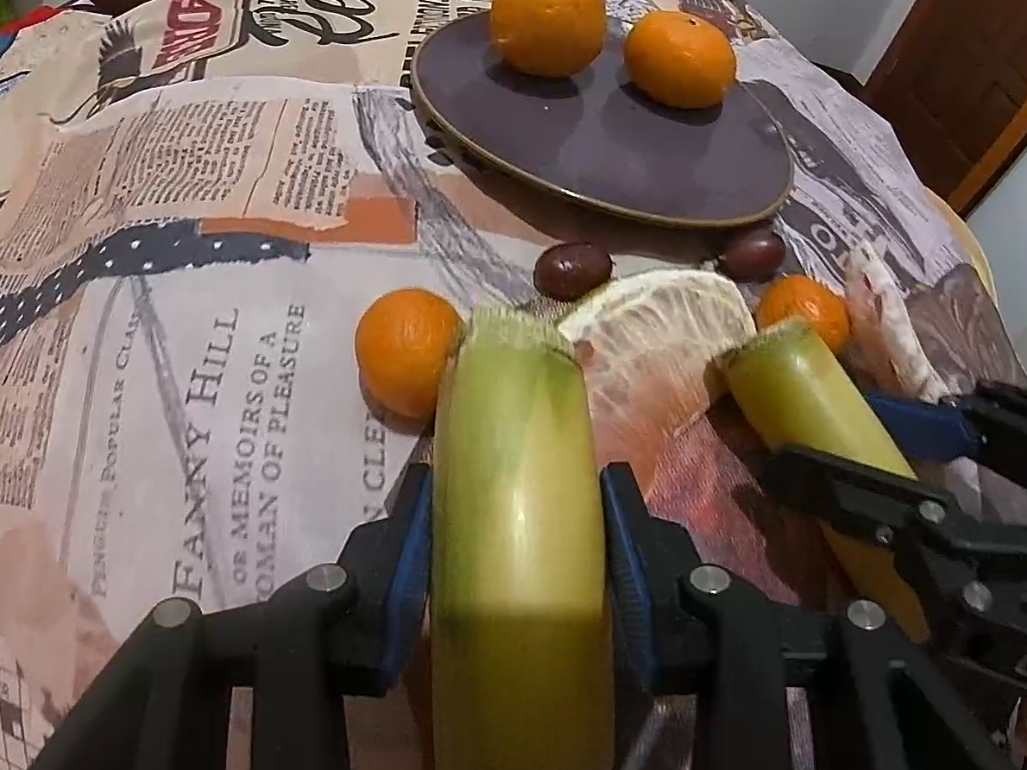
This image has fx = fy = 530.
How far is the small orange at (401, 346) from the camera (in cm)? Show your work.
Real size ≈ 3.2 cm
Opposite edges: (383, 407), (420, 289)
Size in the image = √((420 - 383)² + (407 - 289)²) = 124 px
Depth = focal length · real size / size in the image = 530 · 3.2 / 124 = 13.7 cm
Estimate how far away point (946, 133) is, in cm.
146.6
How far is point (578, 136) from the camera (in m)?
0.231
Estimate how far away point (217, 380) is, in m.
0.126
